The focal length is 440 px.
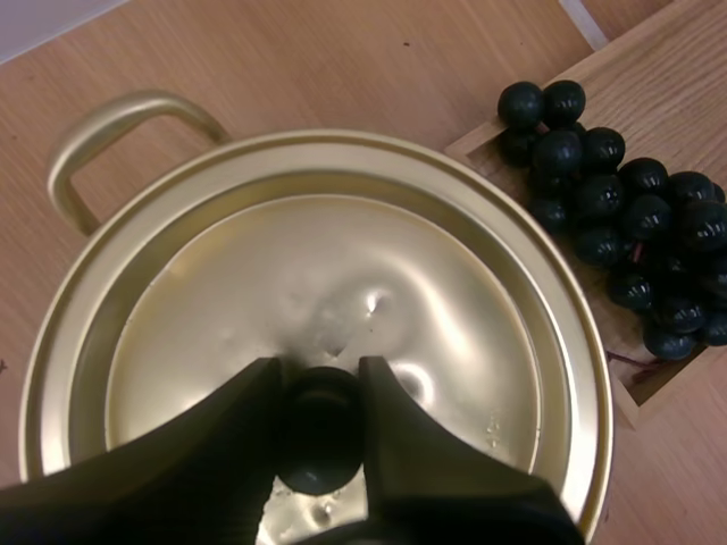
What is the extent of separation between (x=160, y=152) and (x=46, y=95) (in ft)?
0.189

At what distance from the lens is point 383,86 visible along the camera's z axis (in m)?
0.231

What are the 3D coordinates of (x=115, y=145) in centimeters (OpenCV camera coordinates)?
(-12.1, -5.9, 20.7)

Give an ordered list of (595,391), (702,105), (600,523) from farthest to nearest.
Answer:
(702,105)
(600,523)
(595,391)

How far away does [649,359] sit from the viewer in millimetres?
227

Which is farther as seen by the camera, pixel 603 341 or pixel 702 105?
pixel 702 105

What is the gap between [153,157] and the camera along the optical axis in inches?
8.25

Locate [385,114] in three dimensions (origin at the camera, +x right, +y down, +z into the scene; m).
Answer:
(0.007, -0.082, 0.229)

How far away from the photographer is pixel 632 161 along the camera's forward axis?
0.203m

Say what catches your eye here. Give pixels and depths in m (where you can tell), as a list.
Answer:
- lid (318, 318)
- pot (102, 136): 0.120 m

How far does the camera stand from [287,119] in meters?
0.221

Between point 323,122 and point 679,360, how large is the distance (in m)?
0.216

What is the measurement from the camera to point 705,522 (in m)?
0.234

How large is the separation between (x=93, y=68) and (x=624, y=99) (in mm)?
275

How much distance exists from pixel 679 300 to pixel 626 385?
56mm

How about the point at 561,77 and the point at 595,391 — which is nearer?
the point at 595,391

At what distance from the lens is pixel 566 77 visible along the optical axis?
0.220 metres

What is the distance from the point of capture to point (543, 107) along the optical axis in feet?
0.651
